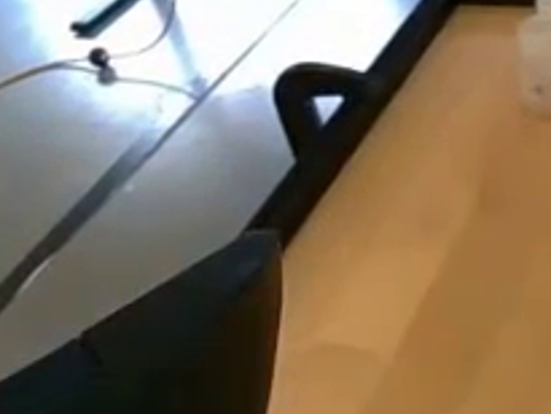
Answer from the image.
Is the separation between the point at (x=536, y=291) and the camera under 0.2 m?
no
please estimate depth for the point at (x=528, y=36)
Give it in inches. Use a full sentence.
The point at (x=528, y=36) is at a depth of 21.3 in.
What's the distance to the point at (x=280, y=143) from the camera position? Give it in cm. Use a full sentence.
In camera coordinates, the point at (x=280, y=143) has a depth of 220.9 cm.
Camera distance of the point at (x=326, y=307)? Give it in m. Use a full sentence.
Relative to the camera, the point at (x=326, y=307) sits at a depth of 0.494 m.
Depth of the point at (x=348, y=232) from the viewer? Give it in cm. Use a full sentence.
From the lens, the point at (x=348, y=232) is about 53.6 cm away.
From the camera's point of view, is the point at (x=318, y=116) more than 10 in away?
yes
